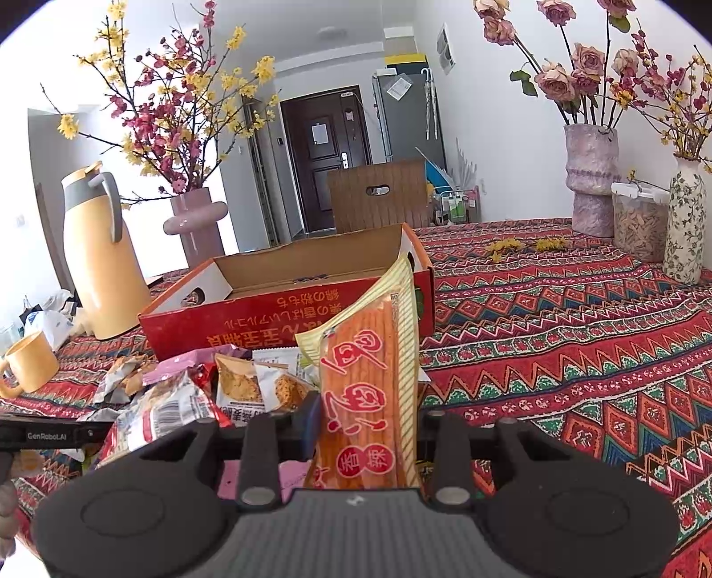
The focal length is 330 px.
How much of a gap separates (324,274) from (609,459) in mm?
463

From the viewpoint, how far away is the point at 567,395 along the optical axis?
8.21 inches

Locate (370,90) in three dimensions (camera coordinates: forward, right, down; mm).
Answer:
(3737, 187, -3164)

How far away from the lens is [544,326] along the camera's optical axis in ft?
0.97

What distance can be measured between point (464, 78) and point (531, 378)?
2.12 meters

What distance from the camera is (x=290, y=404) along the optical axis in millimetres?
203

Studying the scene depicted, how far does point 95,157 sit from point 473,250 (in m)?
3.72

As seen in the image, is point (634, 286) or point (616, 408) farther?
point (634, 286)

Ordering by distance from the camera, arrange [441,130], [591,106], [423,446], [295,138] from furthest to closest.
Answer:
[295,138]
[441,130]
[591,106]
[423,446]

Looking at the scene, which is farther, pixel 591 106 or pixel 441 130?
pixel 441 130

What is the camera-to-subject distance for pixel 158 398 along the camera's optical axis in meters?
0.17

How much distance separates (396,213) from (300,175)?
12.706ft

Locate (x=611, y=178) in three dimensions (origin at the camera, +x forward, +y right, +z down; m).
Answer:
(0.469, 0.509, -0.284)

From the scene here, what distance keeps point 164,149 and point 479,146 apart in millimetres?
1798

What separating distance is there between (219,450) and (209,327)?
26.4 centimetres

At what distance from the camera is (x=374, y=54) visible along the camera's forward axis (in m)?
3.41

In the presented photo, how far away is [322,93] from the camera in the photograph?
12.653 ft

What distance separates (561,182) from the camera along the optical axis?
35.07 inches

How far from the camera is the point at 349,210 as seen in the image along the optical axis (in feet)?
4.18

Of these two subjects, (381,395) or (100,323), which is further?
(100,323)

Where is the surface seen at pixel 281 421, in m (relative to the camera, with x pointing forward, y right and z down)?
(0.096, -0.023, 0.031)

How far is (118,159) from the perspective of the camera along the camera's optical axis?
243.0 cm

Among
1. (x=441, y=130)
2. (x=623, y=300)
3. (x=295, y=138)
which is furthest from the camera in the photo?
(x=295, y=138)
